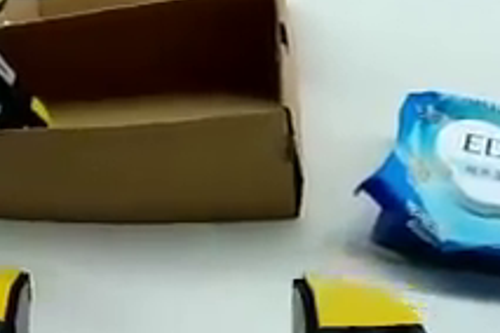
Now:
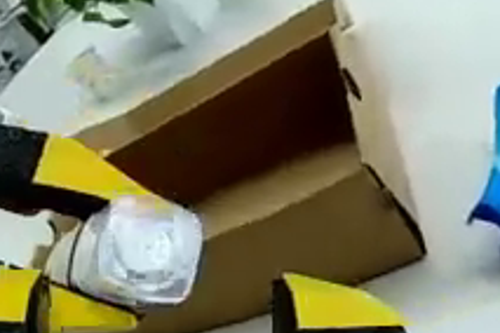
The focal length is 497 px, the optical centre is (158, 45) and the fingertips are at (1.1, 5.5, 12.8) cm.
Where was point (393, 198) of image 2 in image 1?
[294, 150]
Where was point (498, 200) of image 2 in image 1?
[391, 179]
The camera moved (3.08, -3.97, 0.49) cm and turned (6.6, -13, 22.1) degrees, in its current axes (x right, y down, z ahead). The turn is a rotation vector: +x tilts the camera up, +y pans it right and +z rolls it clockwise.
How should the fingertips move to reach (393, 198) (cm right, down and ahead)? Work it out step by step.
In image 1: (294, 150)
Lens distortion: too large to triangulate
Depth by eye ≈ 22.6 cm
Right of the camera ≈ 12.0 cm
Down from the camera ≈ 7.8 cm
Offset = (right, down, depth) − fingertips = (12.0, 7.8, 22.6) − (1.1, 5.5, 12.8) = (10.9, 2.3, 9.8) cm
Between the fingers? no
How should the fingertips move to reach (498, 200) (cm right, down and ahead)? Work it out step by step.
In image 1: (391, 179)
Lens distortion: too large to triangulate
Depth by eye ≈ 18.7 cm
Right of the camera ≈ 16.1 cm
Down from the camera ≈ 7.4 cm
Offset = (right, down, depth) − fingertips = (16.1, 7.4, 18.7) − (1.1, 5.5, 12.8) = (15.0, 1.9, 5.9) cm
Between the fingers? no
